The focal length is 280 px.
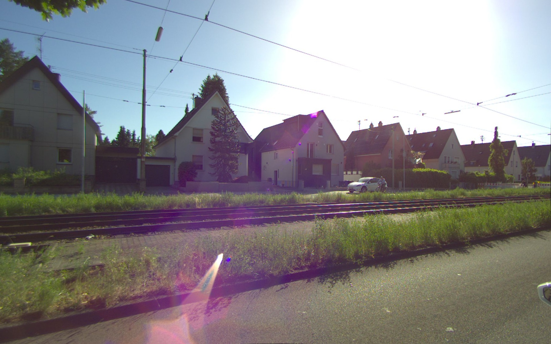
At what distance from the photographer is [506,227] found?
304 inches

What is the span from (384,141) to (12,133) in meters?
44.1

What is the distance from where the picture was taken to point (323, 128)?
126 ft

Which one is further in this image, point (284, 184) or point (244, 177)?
point (284, 184)

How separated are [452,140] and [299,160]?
3739 centimetres

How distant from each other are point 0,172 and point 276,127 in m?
33.4

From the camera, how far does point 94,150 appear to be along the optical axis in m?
25.7

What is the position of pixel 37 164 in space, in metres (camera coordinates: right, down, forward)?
(-19.70, -0.78, 23.15)

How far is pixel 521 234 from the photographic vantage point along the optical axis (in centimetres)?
783

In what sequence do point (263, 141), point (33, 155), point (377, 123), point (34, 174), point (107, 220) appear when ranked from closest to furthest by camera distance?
point (107, 220), point (34, 174), point (33, 155), point (263, 141), point (377, 123)

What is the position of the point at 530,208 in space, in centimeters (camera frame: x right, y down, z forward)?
(909, 118, 1014)

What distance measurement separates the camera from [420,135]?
195 feet

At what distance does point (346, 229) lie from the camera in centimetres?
572

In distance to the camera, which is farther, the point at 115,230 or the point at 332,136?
the point at 332,136

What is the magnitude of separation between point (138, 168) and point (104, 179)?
3.25 m

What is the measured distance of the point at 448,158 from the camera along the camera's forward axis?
54685 mm

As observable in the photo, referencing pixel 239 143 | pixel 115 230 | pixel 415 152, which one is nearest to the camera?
pixel 115 230

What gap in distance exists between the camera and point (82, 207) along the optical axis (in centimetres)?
1061

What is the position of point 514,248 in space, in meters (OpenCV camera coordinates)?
(5.28, 1.59, 6.30)

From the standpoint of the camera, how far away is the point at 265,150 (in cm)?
4260

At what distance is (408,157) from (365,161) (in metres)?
8.22

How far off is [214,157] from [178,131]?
16.1 ft

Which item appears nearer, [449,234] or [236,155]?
[449,234]
